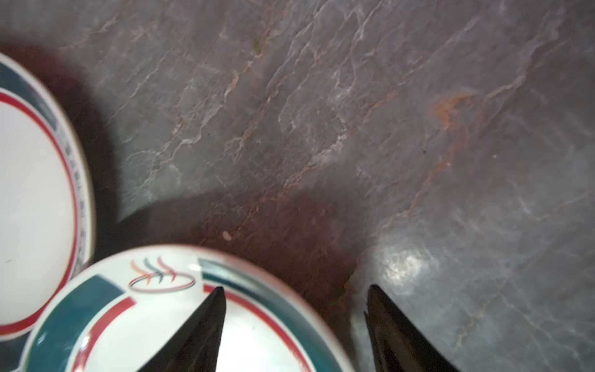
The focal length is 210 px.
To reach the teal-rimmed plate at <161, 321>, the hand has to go left.
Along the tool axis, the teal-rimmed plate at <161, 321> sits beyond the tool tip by 0.010 meters.
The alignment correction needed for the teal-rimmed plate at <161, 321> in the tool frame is 0.072 meters to the left and 0.030 meters down.
